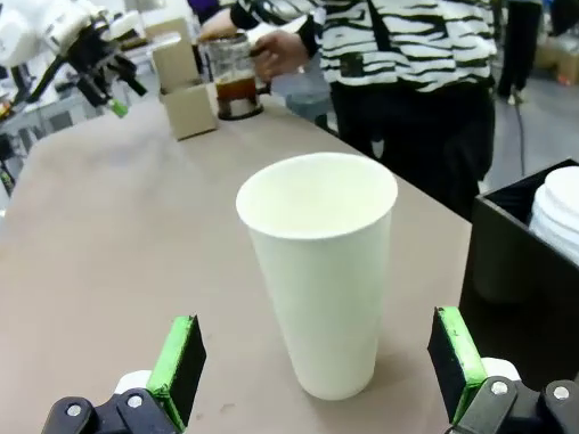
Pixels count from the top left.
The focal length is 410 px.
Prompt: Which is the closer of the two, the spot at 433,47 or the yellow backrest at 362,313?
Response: I can't answer that: there isn't a yellow backrest in the photo.

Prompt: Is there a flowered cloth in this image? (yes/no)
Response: no

